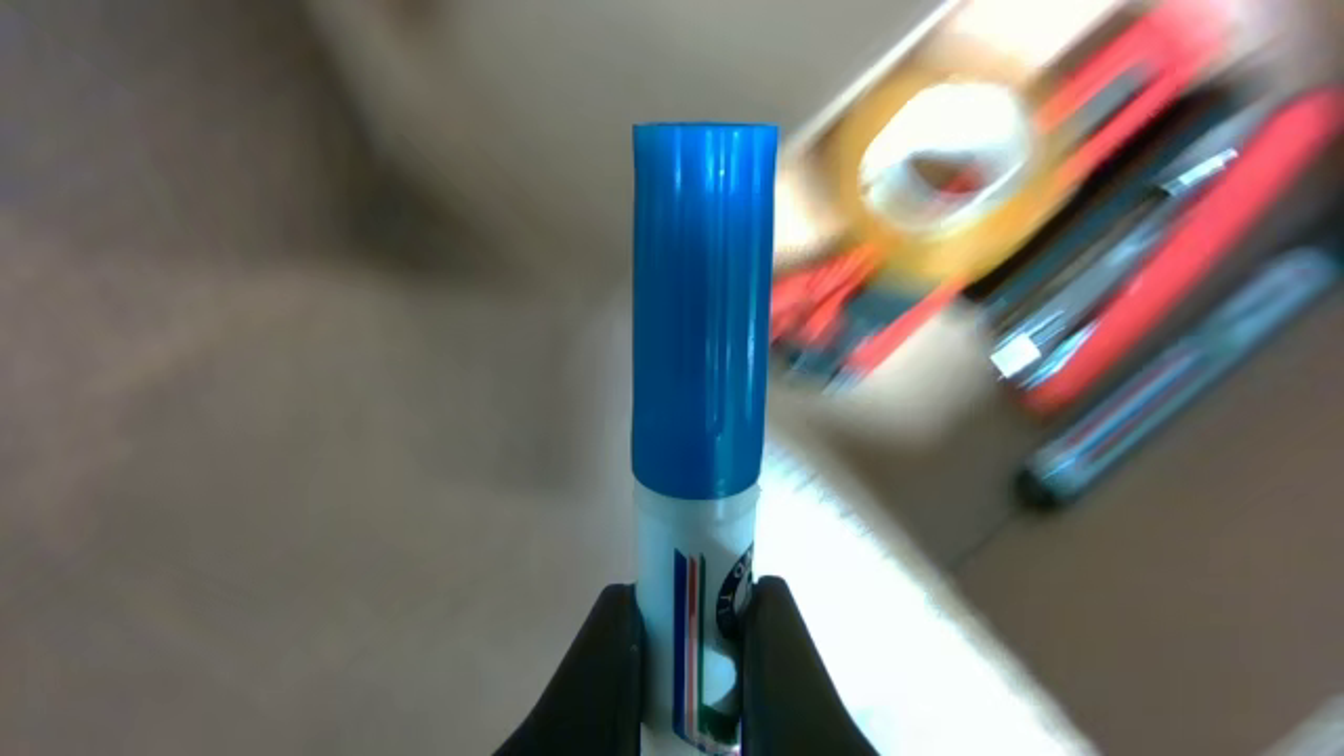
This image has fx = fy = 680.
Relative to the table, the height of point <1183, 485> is 3.2 cm.
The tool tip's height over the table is 10.9 cm.
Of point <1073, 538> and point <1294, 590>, point <1073, 538> is lower.
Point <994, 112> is 2.2 cm above the table.
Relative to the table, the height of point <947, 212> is 2.2 cm.
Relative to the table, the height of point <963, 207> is 2.2 cm.
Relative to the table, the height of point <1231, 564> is 5.6 cm.
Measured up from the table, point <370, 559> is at 0.0 cm.
